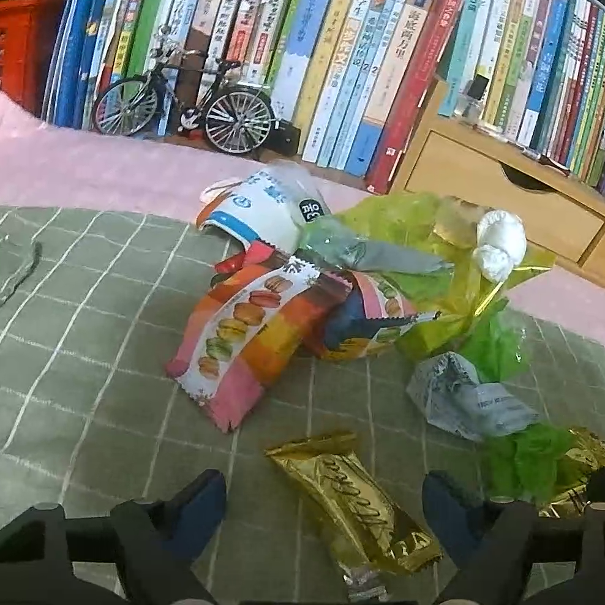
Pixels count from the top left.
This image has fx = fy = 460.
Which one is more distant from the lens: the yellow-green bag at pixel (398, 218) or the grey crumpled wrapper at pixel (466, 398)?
the yellow-green bag
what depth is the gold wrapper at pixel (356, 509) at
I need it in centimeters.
16 cm
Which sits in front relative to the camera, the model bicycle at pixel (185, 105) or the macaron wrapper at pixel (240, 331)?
the macaron wrapper
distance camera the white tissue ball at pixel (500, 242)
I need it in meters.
0.26 m
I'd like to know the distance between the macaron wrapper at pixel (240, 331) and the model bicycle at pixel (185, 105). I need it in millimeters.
305 mm
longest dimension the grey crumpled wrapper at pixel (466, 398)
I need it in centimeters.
6 cm
